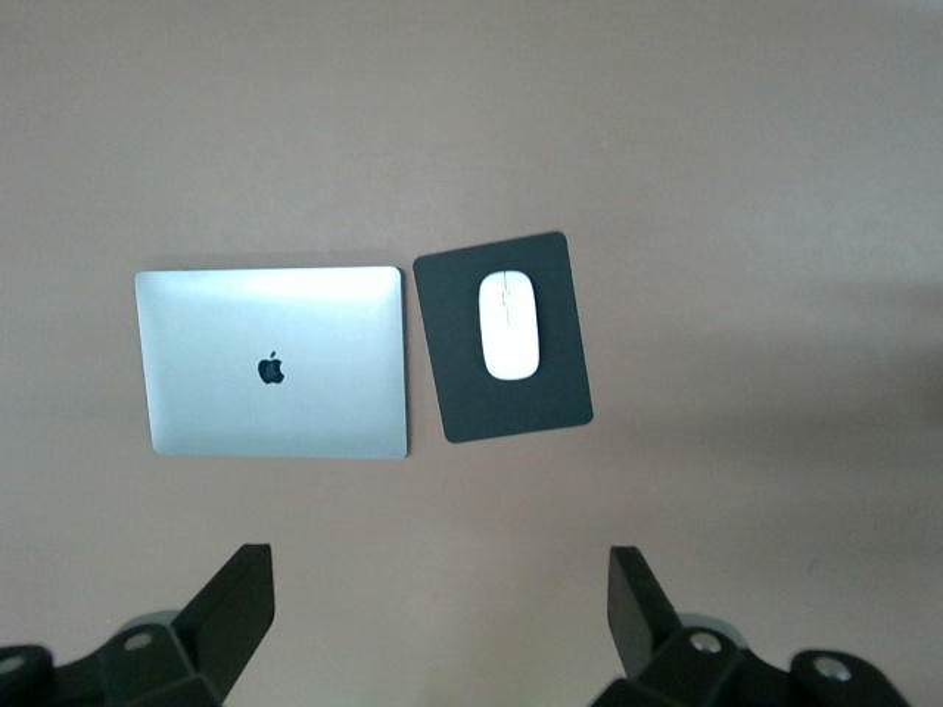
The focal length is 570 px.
Q1. Tell me if the mouse is wider than 100 mm.
A1. No.

Q2. What would a ruler say the mouse is, lengthwise? Tell me briefly.
A2. I'd put the mouse at 112 mm.

